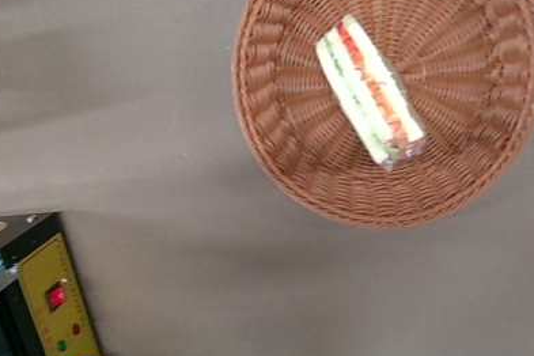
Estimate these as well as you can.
Question: Would the sandwich seen at (371, 89) go between two walls 30 millimeters apart?
Answer: no

Question: How far away does the basket seen at (280, 117) sit from the point where this was shot?
Answer: Relative to the camera, the basket seen at (280, 117) sits at a depth of 553 millimeters.

Question: I'd like the distance from the camera to the sandwich seen at (371, 89).
Answer: Looking through the camera, the sandwich seen at (371, 89) is about 465 millimeters away.

